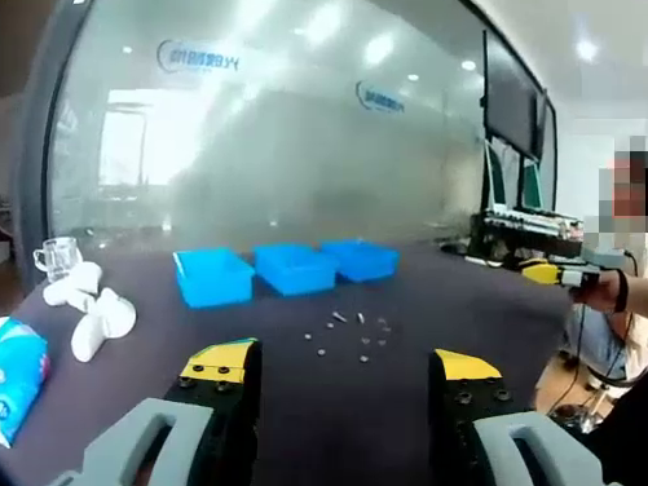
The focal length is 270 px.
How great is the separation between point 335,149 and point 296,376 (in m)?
0.719

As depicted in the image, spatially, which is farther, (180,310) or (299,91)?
(299,91)

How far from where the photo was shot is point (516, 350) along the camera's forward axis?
28.1 centimetres

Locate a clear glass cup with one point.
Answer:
(56, 255)

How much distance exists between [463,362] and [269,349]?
261 millimetres

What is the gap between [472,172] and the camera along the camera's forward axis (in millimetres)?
1293

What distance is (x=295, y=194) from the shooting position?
0.794 meters

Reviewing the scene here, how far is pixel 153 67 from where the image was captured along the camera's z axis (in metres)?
0.489

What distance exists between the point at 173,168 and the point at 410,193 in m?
0.858

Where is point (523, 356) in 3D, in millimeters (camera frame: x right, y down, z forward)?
(255, 153, 266)

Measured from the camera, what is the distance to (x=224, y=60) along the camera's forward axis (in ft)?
1.911

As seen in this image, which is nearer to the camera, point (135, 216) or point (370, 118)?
point (135, 216)

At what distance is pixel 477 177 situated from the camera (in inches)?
52.66

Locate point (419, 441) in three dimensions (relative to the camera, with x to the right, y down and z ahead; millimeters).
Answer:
(73, 163, 170)

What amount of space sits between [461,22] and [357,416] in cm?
183.5

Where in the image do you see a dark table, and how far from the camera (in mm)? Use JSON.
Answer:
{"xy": [355, 423], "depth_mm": 197}

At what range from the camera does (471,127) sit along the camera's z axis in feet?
4.024

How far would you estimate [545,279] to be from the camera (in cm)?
29.9

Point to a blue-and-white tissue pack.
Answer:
(0, 363)

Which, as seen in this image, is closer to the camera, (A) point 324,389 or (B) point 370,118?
(A) point 324,389
